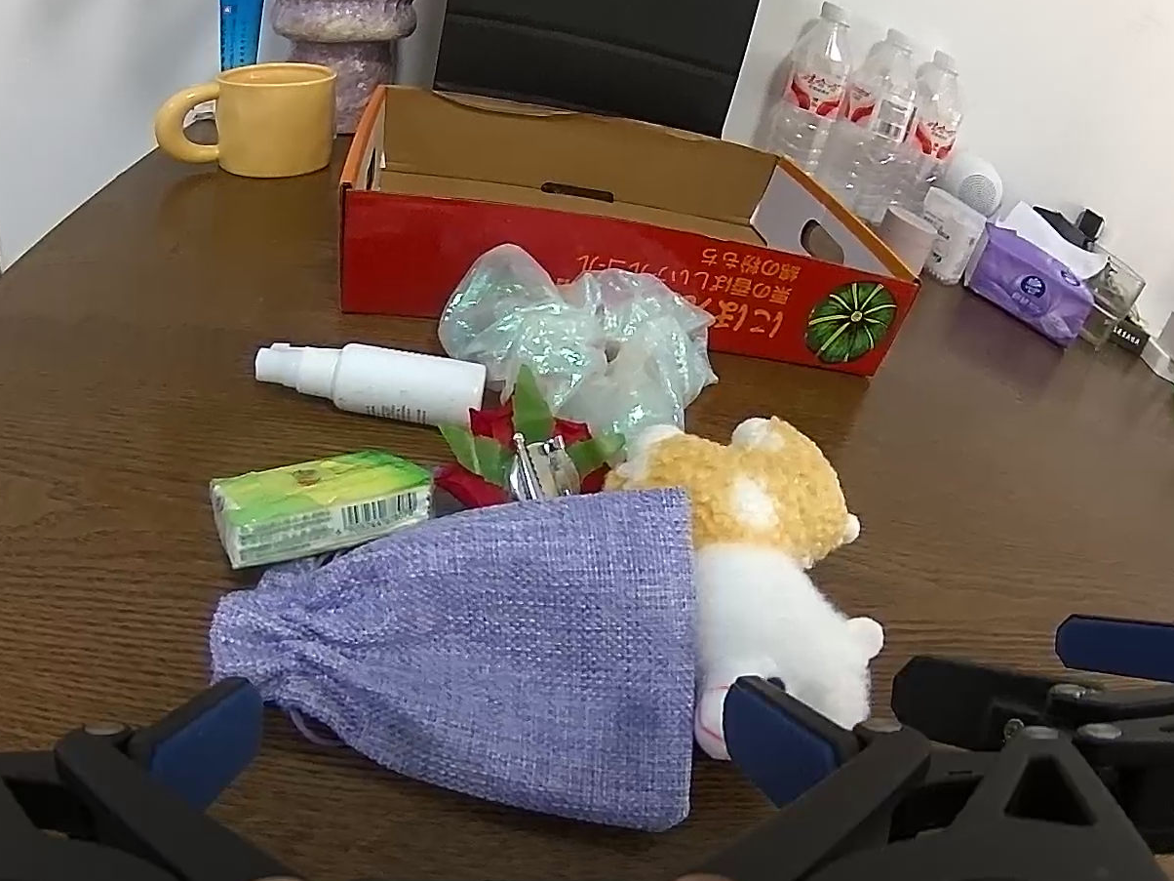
If the yellow mug were nudged slightly to the left from the camera's view, would the yellow mug and the purple drawstring pouch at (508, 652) end up further apart or closer together? further apart
Gust hitting the green tissue pack on its outward-facing side: would it move left or right in the photo? right
Does the green tissue pack miss out on being the less distant of it and the yellow mug from the lens? no
From the camera's view, which of right or left makes the statement 'the purple drawstring pouch lies to the ___ of the yellow mug' untrue? left
Of the yellow mug and the green tissue pack, is the green tissue pack the one that isn't nearer the camera? no
